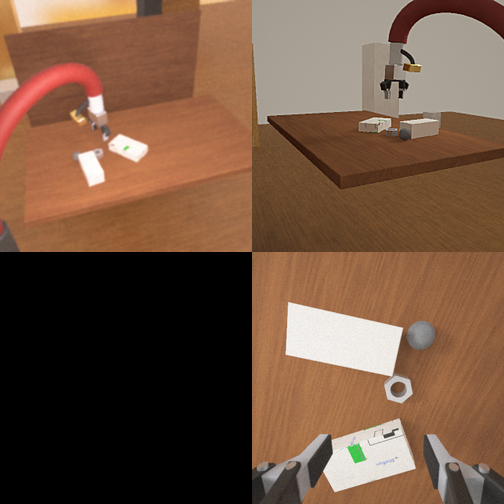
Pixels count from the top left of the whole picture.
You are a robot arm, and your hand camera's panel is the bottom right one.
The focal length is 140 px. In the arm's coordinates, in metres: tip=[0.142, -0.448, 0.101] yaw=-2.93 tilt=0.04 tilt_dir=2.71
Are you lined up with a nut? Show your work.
Nut: pixel (401, 395)
Going straight down, the gripper lands at: (382, 391)
Gap right in the picture ~ 0.030 m
Gap up in the picture ~ -0.001 m
Picture right, in the arm's axes = (cos(yaw), sin(yaw)) = (cos(-2.93), sin(-2.93)) = (-0.978, -0.210)
Picture up, in the arm's axes = (-sin(yaw), cos(yaw)) = (0.210, -0.978)
Move = gap right * picture right + gap up * picture up = 0.030 * (-0.978, -0.210) + (-0.001) * (0.210, -0.978) = (-0.030, -0.005) m
Target = tip + move = (0.142, -0.448) + (-0.030, -0.005) = (0.112, -0.453) m
Length of the move = sqrt((-0.030)**2 + (-0.005)**2) = 0.030 m
Lined up (within 0.02 m)? 0.030 >= 0.02, so no
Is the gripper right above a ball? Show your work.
Ball: pixel (421, 335)
Going straight down, the gripper lands at: (382, 391)
Gap right in the picture ~ 0.051 m
Gap up in the picture ~ 0.085 m
Picture right, in the arm's axes = (cos(yaw), sin(yaw)) = (cos(-2.93), sin(-2.93)) = (-0.978, -0.210)
Picture up, in the arm's axes = (-sin(yaw), cos(yaw)) = (0.210, -0.978)
Move = gap right * picture right + gap up * picture up = 0.051 * (-0.978, -0.210) + 0.085 * (0.210, -0.978) = (-0.032, -0.094) m
Target = tip + move = (0.142, -0.448) + (-0.032, -0.094) = (0.110, -0.542) m
Length of the move = sqrt((-0.032)**2 + (-0.094)**2) = 0.099 m
Lined up (within 0.02 m)? 0.099 >= 0.02, so no
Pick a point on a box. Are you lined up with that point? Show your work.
Box: pixel (342, 339)
Going straight down, the gripper lands at: (382, 391)
Gap right in the picture ~ -0.044 m
Gap up in the picture ~ 0.080 m
Picture right, in the arm's axes = (cos(yaw), sin(yaw)) = (cos(-2.93), sin(-2.93)) = (-0.978, -0.210)
Picture up, in the arm's axes = (-sin(yaw), cos(yaw)) = (0.210, -0.978)
Move = gap right * picture right + gap up * picture up = -0.044 * (-0.978, -0.210) + 0.080 * (0.210, -0.978) = (0.060, -0.069) m
Target = tip + move = (0.142, -0.448) + (0.060, -0.069) = (0.202, -0.517) m
Length of the move = sqrt(0.060**2 + (-0.069)**2) = 0.091 m
Lined up (within 0.02 m)? 0.091 >= 0.02, so no
